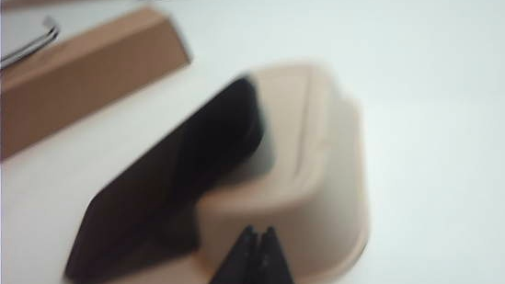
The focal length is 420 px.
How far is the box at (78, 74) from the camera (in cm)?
44.8
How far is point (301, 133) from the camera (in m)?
0.261
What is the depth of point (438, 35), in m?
0.425
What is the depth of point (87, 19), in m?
0.723
